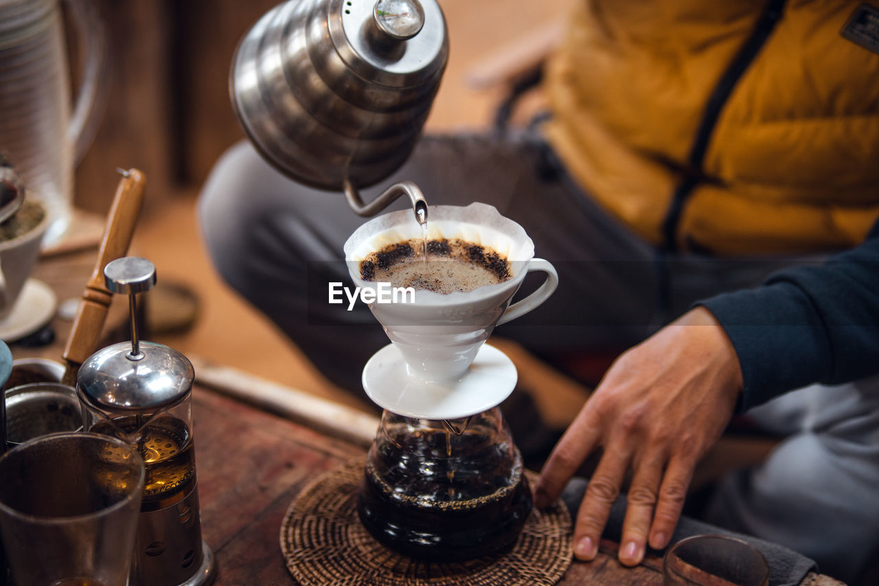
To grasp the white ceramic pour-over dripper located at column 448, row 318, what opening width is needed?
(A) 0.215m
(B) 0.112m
B

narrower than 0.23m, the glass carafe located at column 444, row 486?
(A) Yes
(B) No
A

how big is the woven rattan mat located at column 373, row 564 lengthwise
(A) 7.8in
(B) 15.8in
A

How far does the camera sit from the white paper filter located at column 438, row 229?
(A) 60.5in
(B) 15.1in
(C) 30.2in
C

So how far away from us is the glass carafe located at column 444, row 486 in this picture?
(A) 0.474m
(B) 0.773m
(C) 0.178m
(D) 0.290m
B

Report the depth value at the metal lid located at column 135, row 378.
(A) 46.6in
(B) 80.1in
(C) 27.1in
C

